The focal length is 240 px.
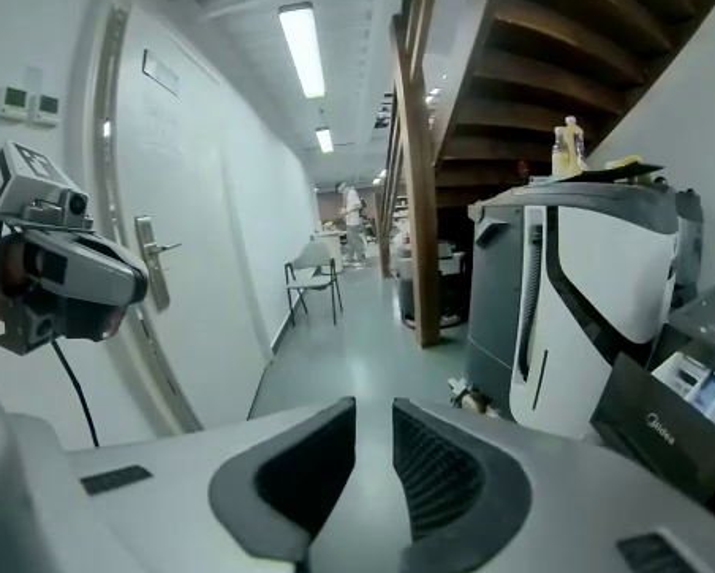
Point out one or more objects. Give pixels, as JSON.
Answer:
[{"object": "dark Midea appliance", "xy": [688, 420]}]

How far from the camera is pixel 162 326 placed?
770 millimetres

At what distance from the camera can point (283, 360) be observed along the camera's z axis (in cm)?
185.2

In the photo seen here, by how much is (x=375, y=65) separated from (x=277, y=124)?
4.718 feet

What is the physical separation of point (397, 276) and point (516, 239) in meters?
1.45

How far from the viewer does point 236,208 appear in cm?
155.4

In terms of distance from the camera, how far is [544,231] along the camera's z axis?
0.56 metres

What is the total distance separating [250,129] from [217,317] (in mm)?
1737

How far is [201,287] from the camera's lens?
42.65 inches

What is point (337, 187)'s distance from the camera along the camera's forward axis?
3.95 meters

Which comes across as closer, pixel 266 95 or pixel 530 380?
pixel 530 380

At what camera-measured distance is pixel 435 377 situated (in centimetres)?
142.1

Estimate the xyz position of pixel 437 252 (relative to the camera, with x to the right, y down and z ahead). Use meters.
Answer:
(0.540, -0.233, 1.557)

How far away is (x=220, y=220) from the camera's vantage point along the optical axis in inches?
52.89

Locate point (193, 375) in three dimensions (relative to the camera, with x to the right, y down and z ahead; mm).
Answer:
(-713, 382, 900)

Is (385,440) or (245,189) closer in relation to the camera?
(385,440)

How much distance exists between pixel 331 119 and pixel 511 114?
304.1 cm

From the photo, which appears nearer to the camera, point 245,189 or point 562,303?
point 562,303
